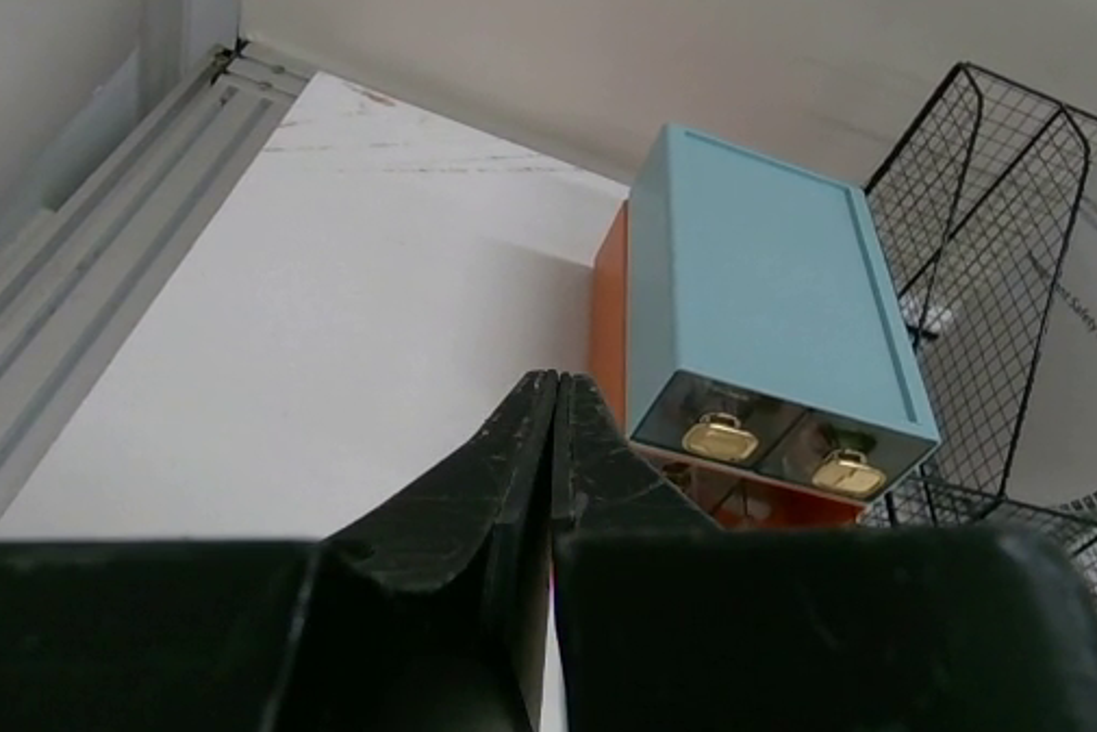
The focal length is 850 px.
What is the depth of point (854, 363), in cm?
49.1
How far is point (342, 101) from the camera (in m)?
0.73
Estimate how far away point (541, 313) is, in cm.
63.7
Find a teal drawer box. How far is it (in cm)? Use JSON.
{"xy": [770, 350], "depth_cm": 47.1}
